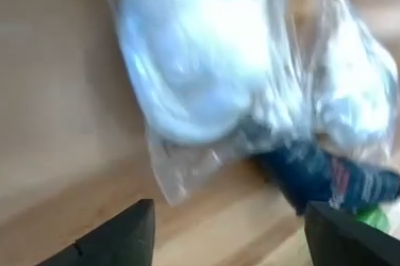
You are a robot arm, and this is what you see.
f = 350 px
[request] Next target the white crinkly packet at (x=196, y=61): what gripper-frame move gets the fingertips there? Give it in centimetres.
[reply] left by 1.1, up by 4.7, forward by 2.0
